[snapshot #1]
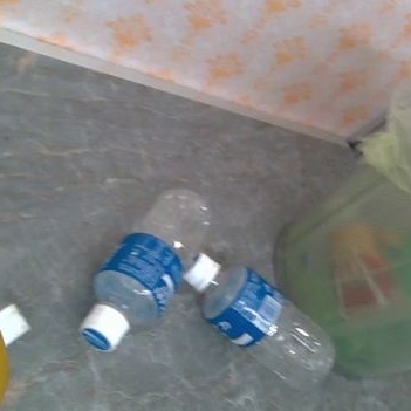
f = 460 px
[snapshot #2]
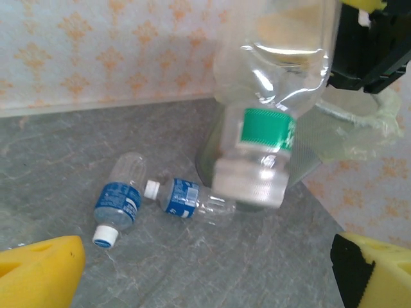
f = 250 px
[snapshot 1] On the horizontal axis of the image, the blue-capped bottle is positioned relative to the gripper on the left.
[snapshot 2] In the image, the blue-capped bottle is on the left.
